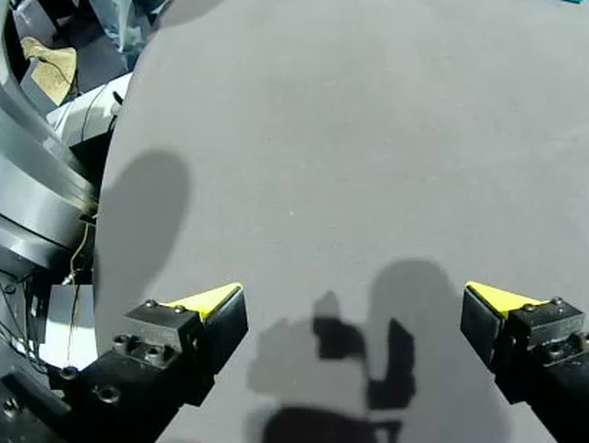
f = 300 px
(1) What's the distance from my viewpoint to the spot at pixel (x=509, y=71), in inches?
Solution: ~11.2 in
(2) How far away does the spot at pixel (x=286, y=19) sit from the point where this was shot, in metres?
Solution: ~0.383 m
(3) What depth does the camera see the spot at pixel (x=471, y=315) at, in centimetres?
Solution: ~9.0 cm
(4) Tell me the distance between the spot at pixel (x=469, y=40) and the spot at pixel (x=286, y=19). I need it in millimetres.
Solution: ~270 mm
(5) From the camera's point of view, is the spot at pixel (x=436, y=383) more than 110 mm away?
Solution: yes
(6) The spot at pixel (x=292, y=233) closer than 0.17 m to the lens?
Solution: no
